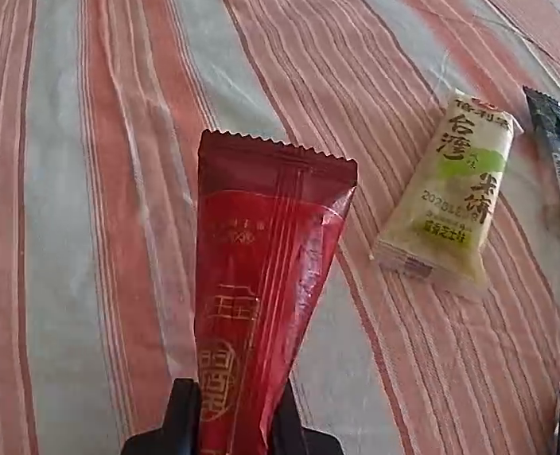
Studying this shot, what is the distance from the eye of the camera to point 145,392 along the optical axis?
131mm

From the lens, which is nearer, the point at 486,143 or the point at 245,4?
the point at 486,143

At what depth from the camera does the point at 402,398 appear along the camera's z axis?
0.140 metres

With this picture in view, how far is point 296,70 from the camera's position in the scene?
21.8cm

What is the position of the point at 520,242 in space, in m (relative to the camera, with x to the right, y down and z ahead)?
(0.097, 0.004, 0.180)

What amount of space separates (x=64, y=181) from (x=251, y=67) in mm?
99

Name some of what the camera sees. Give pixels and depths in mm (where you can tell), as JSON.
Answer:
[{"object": "pale yellow-green snack packet", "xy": [454, 196], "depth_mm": 170}, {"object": "long red snack packet", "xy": [259, 295]}]

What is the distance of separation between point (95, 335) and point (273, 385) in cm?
7.0

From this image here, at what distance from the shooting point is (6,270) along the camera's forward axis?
5.75 inches

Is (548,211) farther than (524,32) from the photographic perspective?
No

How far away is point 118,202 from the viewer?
0.545 feet

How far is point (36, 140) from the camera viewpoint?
7.03 inches

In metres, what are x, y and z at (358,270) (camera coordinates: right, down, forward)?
(0.026, 0.014, 0.163)

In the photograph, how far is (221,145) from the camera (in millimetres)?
140

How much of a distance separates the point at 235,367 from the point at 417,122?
0.153 meters

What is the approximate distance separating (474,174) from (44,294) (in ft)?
0.519

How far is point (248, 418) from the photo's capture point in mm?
90

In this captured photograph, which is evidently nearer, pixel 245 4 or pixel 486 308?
pixel 486 308
